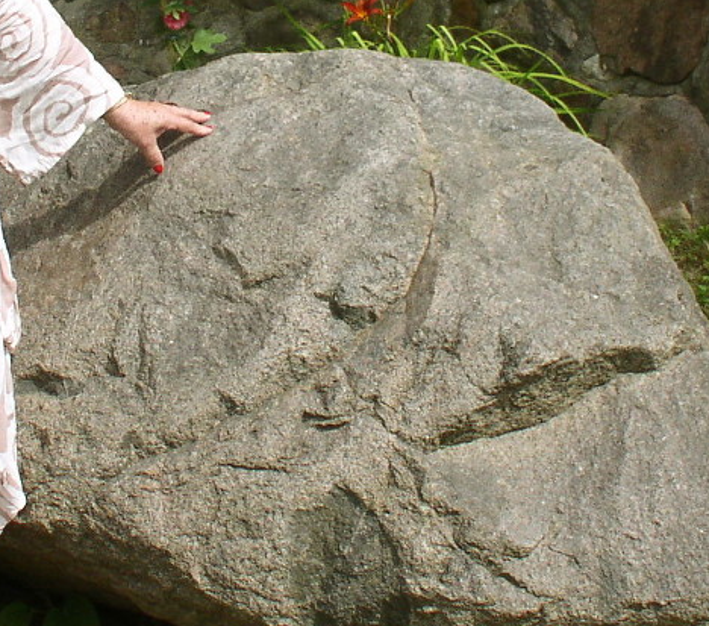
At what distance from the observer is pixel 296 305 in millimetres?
2810

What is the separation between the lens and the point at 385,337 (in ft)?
9.20

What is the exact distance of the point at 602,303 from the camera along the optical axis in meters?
2.84

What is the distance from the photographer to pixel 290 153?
119 inches

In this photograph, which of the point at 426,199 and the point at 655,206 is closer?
the point at 426,199

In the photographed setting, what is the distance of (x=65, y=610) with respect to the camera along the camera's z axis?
3.21m

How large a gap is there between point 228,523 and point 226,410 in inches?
8.0

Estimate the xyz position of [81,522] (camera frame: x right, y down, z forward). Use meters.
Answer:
(-0.49, 0.38, 2.79)

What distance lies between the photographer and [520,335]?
2765 millimetres

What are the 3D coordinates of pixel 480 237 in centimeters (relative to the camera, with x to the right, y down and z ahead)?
(24, -14, 290)

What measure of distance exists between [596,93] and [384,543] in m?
2.56

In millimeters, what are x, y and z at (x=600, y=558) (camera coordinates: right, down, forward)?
(410, 408, 2637)

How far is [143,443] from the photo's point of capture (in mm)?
2784

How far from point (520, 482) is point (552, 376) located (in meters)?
0.20

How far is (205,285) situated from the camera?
2884 mm

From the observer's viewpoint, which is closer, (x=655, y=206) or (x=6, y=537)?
(x=6, y=537)

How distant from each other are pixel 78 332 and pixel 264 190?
45 centimetres

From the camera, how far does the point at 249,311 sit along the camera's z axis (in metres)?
2.83

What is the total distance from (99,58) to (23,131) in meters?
2.89

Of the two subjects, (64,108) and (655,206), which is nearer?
(64,108)

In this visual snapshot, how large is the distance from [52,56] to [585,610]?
4.47 ft
